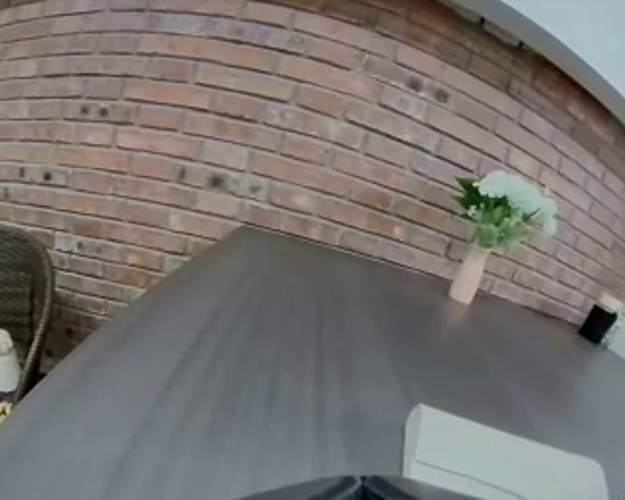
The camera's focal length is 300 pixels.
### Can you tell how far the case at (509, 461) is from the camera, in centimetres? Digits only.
12.9

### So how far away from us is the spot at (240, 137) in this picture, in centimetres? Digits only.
70.5

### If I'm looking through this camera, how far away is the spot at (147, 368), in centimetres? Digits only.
19.5

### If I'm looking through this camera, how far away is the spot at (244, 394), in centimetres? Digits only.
19.4

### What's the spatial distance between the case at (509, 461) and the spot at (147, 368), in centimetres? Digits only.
25.7

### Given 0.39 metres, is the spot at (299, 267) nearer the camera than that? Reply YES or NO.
NO.

